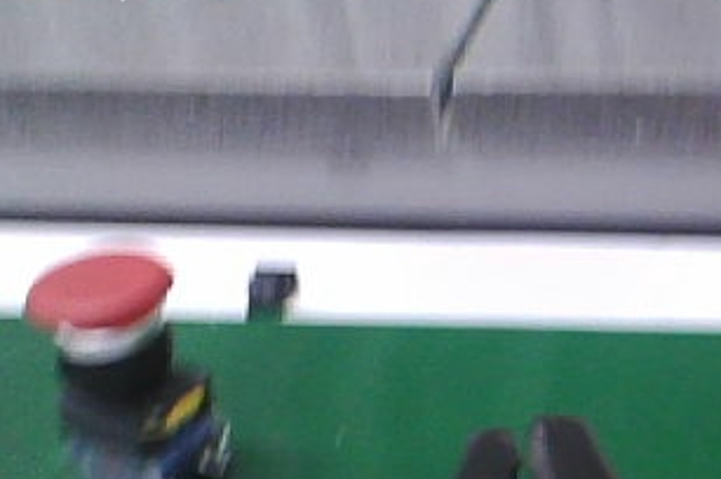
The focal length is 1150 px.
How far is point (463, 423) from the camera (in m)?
0.366
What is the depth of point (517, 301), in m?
0.554
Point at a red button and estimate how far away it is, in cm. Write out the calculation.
Pixel: (113, 287)
Edges: (30, 293), (167, 288)
Span in pixels = sqrt((167 - 30)^2 + (293 - 288)^2) = 137 px
Physical span: about 3.5 cm
Distance from the camera = focal length * physical span / span in pixels = 1150 * 3.5 / 137 = 29.4 cm
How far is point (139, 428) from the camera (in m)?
0.316
